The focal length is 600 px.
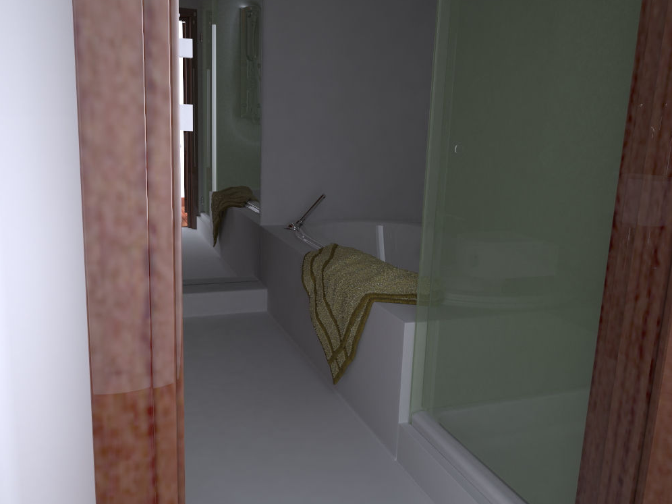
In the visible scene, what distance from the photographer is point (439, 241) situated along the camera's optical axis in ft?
5.59

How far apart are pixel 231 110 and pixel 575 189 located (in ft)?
7.64

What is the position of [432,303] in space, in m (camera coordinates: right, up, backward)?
(0.28, -0.15, -1.75)

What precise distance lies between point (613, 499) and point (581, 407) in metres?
0.25

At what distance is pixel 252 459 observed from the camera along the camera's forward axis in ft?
6.07

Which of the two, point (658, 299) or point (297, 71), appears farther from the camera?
point (297, 71)

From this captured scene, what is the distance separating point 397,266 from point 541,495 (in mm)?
2156

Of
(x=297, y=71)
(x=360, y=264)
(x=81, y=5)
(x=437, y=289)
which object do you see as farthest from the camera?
(x=297, y=71)

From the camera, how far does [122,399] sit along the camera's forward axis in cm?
59

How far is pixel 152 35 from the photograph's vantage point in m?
0.53

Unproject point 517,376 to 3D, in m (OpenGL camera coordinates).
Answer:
(0.42, -0.29, -1.40)

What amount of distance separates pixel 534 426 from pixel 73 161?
1150 millimetres

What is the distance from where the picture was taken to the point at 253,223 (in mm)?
3360

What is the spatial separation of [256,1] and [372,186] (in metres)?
1.21

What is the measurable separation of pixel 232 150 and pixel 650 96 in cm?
256

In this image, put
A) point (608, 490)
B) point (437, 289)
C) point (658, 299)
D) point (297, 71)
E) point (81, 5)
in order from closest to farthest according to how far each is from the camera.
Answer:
1. point (81, 5)
2. point (658, 299)
3. point (608, 490)
4. point (437, 289)
5. point (297, 71)

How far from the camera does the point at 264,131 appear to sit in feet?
10.8

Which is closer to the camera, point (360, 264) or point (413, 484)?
point (413, 484)

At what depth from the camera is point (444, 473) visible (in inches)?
63.4

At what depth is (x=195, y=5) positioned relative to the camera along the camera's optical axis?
3018 mm

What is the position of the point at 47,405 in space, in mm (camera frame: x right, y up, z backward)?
(-297, -157, -614)

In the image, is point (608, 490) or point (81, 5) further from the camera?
point (608, 490)

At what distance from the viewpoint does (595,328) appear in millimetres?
1172
